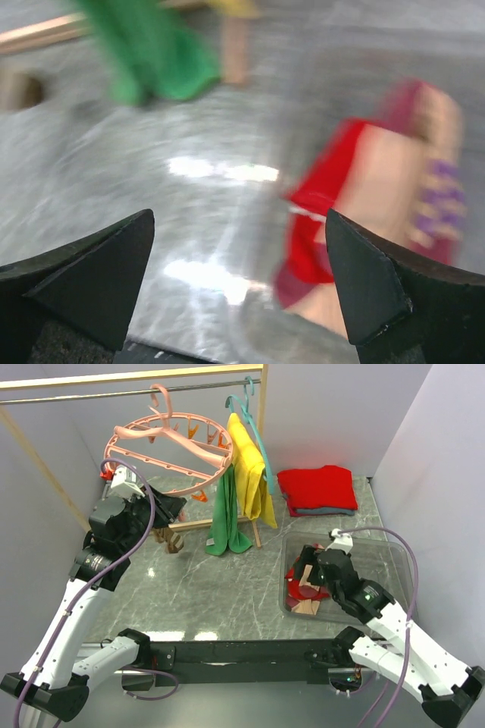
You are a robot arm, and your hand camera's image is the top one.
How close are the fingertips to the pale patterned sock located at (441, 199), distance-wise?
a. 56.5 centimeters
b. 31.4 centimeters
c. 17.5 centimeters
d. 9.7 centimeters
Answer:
c.
